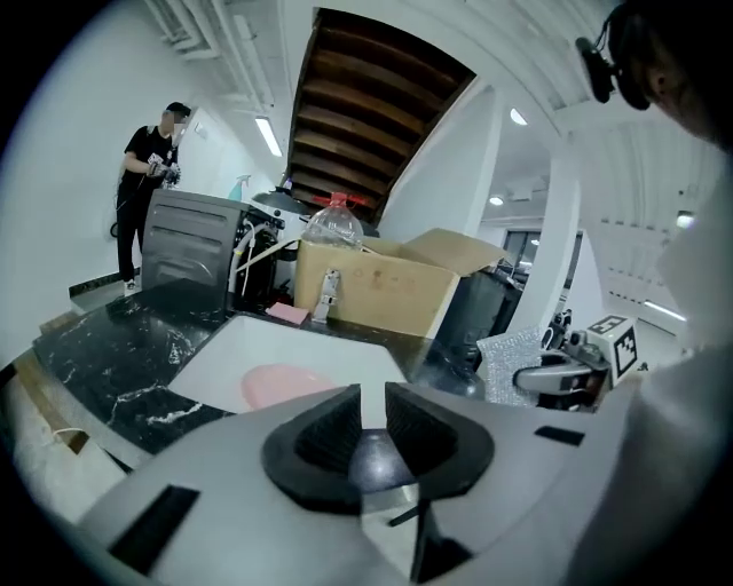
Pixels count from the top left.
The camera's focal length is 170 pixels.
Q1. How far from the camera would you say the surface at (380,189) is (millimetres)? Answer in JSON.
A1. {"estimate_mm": 1939}

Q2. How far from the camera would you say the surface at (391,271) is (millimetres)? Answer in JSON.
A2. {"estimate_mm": 560}

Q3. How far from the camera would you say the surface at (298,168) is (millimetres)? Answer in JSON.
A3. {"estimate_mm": 1794}

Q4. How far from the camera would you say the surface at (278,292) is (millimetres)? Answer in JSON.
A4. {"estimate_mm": 1029}

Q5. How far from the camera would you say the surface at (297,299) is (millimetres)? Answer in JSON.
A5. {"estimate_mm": 593}

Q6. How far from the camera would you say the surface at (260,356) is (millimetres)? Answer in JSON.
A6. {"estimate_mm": 302}

